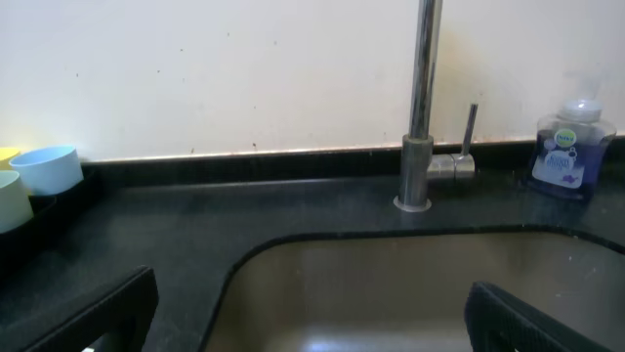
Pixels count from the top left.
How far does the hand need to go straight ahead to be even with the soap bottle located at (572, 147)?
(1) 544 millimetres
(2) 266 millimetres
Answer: (2) 266 millimetres
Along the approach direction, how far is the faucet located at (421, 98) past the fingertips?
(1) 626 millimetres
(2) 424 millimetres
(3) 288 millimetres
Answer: (3) 288 millimetres
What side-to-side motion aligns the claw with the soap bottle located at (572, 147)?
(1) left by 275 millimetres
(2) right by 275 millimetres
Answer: (2) right by 275 millimetres
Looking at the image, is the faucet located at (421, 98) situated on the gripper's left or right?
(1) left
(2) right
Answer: (2) right
